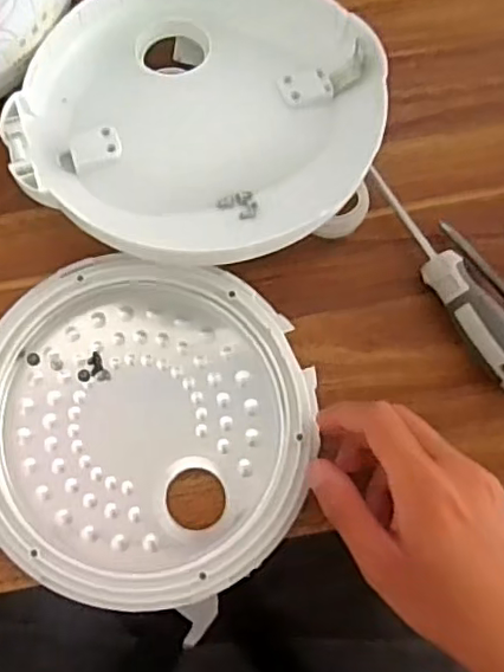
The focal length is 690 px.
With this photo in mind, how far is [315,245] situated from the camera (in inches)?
16.92

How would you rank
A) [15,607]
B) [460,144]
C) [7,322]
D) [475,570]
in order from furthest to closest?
[15,607] → [460,144] → [7,322] → [475,570]

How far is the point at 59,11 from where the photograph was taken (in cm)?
40.2

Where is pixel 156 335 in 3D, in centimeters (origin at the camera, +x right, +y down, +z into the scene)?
(-5.8, -0.1, 40.7)

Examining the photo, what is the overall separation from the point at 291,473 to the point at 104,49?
28.2 centimetres

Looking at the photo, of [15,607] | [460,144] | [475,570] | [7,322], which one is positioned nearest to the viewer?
[475,570]

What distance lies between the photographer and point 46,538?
14.60 inches

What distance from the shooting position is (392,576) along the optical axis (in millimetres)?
334

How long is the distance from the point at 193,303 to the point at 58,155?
0.120 metres

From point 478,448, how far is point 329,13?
0.897ft

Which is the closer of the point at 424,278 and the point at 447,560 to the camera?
the point at 447,560

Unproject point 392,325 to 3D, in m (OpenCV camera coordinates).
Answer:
(0.081, -0.006, 0.423)

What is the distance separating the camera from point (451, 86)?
467 mm

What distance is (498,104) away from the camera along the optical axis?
46.7 centimetres

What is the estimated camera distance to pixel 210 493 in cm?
38.3

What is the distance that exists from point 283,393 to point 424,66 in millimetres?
246

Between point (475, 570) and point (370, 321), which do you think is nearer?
point (475, 570)

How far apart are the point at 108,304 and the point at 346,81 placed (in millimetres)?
197

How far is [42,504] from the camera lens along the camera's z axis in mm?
376

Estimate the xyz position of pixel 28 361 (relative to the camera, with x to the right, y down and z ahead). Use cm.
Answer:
(-13.3, 1.5, 39.5)

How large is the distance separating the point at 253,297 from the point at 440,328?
11.2cm

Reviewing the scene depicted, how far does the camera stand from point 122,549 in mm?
375

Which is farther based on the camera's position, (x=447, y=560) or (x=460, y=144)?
(x=460, y=144)
